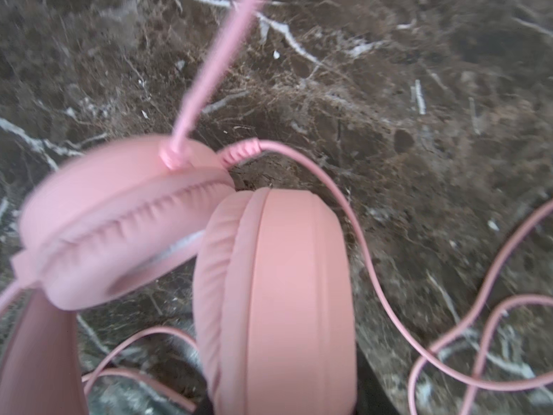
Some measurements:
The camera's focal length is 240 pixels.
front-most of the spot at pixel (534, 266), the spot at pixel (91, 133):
spot at pixel (534, 266)
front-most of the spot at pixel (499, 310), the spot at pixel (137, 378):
spot at pixel (499, 310)
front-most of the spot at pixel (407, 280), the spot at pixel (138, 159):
spot at pixel (138, 159)
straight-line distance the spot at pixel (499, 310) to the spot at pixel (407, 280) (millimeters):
62
